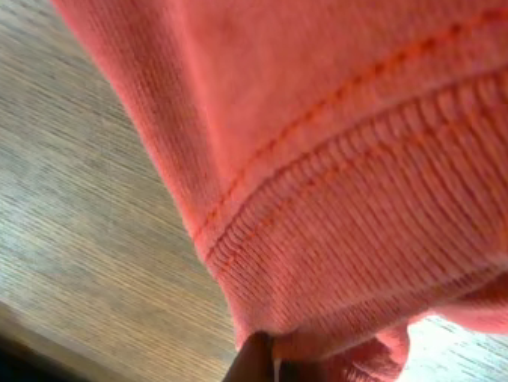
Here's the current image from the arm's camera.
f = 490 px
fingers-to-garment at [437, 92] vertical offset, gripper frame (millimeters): 52 up
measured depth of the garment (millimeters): 76
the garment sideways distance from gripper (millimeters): 26 right
